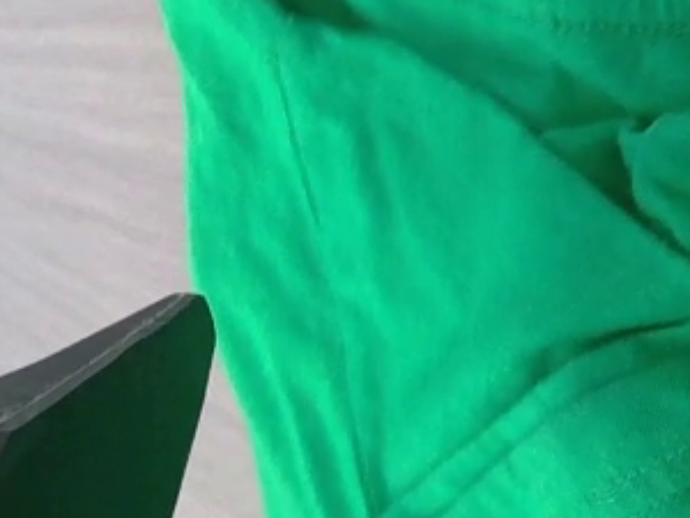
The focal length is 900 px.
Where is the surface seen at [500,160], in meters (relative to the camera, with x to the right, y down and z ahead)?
(0.031, -0.020, 0.175)

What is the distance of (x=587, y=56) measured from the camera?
15.5cm

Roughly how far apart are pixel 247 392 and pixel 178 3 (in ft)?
0.35

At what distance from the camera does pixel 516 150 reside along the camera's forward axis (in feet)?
0.56

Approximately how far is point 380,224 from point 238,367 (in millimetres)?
77

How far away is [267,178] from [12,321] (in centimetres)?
34.0

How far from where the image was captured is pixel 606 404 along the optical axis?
16.1 centimetres

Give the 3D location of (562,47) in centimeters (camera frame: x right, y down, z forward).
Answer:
(4.0, -3.9, 16.0)

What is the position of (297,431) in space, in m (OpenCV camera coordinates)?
(-0.011, 0.045, 0.242)

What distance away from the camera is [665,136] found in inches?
5.58

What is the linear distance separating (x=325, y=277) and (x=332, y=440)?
43 millimetres

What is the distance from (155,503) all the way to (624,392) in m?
0.08

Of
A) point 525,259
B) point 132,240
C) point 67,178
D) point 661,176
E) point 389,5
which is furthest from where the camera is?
point 67,178

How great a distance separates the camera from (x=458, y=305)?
0.620 ft

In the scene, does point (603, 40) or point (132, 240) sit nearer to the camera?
point (603, 40)

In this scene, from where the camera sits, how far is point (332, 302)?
226 millimetres

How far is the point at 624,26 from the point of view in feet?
0.48

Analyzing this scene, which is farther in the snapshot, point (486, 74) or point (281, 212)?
point (281, 212)

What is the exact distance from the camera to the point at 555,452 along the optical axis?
0.17m

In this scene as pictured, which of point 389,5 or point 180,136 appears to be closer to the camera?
point 389,5

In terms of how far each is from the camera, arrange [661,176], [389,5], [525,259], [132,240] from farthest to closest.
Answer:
[132,240] > [389,5] > [525,259] > [661,176]

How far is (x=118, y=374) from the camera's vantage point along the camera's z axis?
0.12 metres
